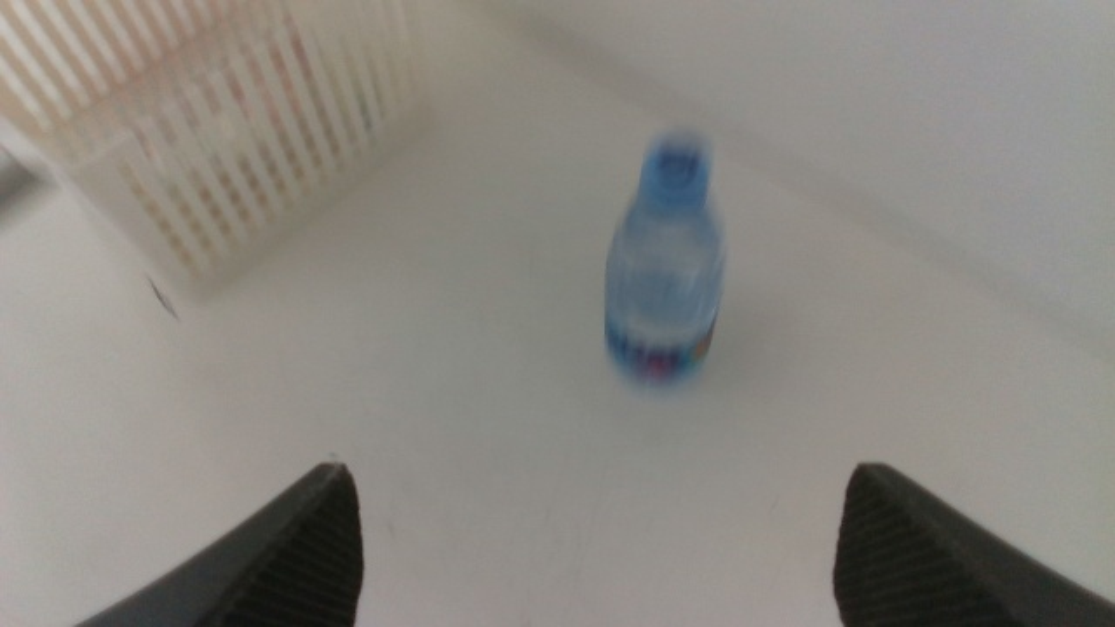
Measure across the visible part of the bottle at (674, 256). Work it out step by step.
Actual size ≈ 6.1 cm
Edge pixels: (607, 256), (723, 256)
Size in the image = 723 − 607 = 116 px
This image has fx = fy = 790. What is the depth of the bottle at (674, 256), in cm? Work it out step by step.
Depth = focal length × actual size / size in the image = 790 × 6.1 / 116 = 41.5 cm
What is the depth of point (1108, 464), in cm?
47.1
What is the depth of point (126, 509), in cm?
46.5
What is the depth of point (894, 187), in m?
0.533
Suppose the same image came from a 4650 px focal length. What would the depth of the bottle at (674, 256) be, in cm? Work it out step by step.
Depth = focal length × actual size / size in the image = 4650 × 6.1 / 116 = 244.5 cm
